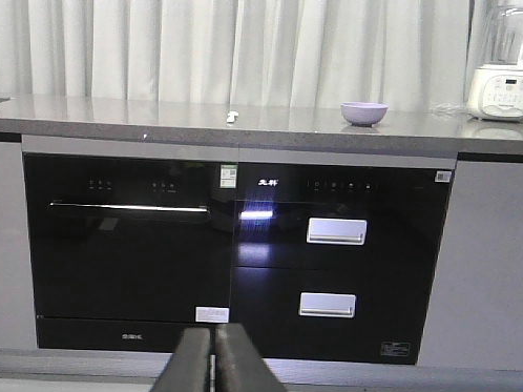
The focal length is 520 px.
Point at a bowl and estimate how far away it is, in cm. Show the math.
Location: (364, 111)
Edge pixels: (341, 114), (385, 114)
Span in the image = 385 − 341 = 44 px
Physical span ≈ 11.9 cm
Depth = focal length × physical span ÷ span in the image = 520 × 11.9 ÷ 44 = 140.6 cm
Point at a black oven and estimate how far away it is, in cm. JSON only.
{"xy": [131, 253], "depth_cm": 151.4}
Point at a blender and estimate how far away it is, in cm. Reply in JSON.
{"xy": [505, 74], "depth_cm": 167.6}
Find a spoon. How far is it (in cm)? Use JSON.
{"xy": [232, 116], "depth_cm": 156.4}
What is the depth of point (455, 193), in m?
1.435
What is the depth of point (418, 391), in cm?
166.8
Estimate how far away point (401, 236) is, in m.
1.486
